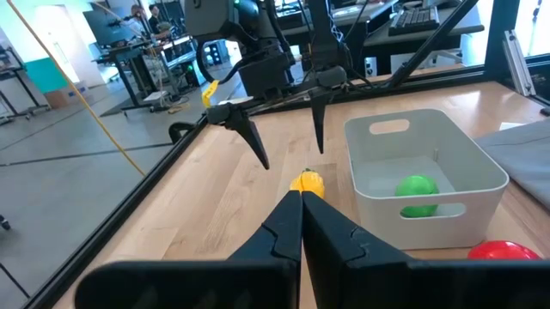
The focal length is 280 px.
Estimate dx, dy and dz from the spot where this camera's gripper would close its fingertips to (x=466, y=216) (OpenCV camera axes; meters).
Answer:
(0.171, 0.038, 0.154)

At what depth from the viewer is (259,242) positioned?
2.61 inches

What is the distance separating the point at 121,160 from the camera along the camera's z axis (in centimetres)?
285.0

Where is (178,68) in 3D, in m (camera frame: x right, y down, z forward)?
(-1.663, -1.497, 4.656)

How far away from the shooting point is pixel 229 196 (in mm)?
462

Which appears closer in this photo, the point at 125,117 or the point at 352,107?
the point at 352,107

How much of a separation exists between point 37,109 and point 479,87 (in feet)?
22.38

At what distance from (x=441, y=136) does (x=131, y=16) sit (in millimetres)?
4353

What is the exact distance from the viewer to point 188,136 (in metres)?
0.70

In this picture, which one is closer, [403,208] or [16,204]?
[403,208]

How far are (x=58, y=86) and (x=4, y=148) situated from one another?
4.879 feet

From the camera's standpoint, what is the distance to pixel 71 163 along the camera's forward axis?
306.5 centimetres

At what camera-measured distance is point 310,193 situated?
0.346 ft

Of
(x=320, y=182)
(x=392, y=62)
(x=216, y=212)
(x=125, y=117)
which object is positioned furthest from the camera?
(x=125, y=117)

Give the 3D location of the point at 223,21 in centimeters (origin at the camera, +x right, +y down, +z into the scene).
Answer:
(-5.4, -13.6, 27.6)

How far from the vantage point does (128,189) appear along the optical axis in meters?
2.30

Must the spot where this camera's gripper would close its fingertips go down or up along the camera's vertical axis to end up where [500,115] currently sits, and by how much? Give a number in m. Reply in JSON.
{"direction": "up", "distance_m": 0.095}

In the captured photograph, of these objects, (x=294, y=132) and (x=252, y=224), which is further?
(x=294, y=132)

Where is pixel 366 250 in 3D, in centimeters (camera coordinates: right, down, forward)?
(2.0, 2.1, 6.2)

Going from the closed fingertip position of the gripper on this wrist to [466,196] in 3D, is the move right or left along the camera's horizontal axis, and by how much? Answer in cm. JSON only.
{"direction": "right", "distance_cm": 16.1}

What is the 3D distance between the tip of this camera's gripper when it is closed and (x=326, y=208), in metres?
0.02

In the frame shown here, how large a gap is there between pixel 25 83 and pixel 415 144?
21.667ft

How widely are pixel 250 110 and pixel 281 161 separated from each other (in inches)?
6.95

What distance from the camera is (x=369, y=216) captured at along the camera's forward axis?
287mm

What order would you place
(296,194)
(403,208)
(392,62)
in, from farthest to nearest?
(392,62) > (403,208) > (296,194)

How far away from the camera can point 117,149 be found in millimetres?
3144

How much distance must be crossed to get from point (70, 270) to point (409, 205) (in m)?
0.42
